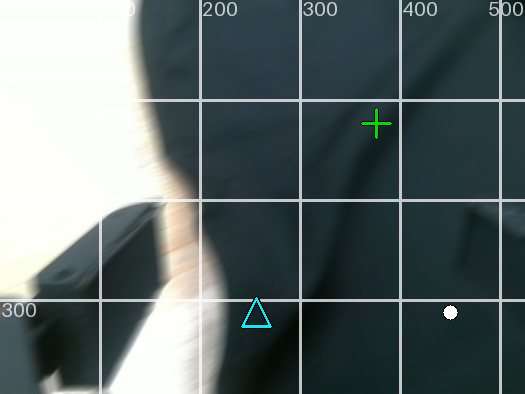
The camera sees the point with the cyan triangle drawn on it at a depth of 13.2 centimetres.
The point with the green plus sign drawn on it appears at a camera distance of 18.5 centimetres.
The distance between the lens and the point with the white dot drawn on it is 12.9 centimetres.
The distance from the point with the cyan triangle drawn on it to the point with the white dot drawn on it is 7.2 centimetres.
